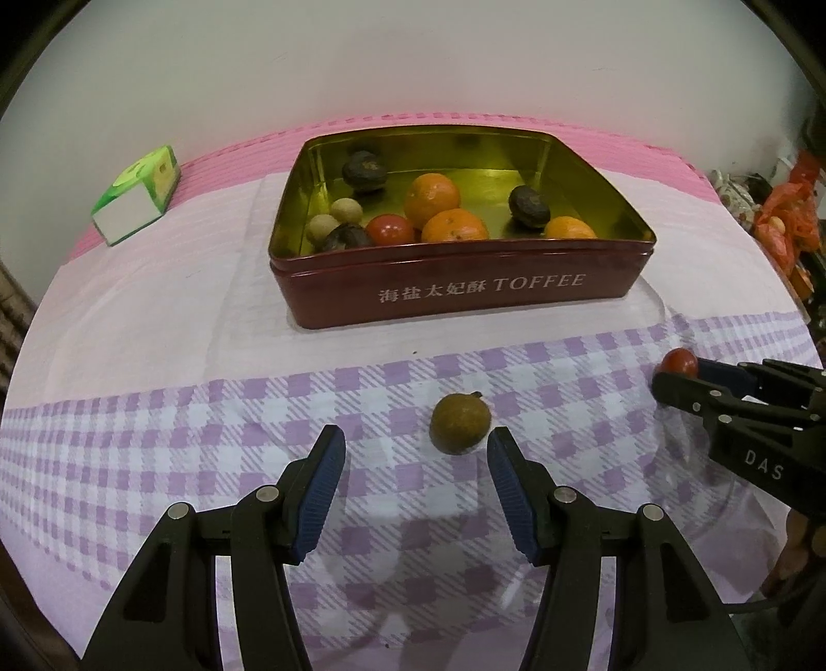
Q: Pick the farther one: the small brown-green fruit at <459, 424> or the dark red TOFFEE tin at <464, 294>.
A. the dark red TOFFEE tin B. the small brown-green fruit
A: A
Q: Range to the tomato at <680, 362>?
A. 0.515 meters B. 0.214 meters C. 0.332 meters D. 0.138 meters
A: D
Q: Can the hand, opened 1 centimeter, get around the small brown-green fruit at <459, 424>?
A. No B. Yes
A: A
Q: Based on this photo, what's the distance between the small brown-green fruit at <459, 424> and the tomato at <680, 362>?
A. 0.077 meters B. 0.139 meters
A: B
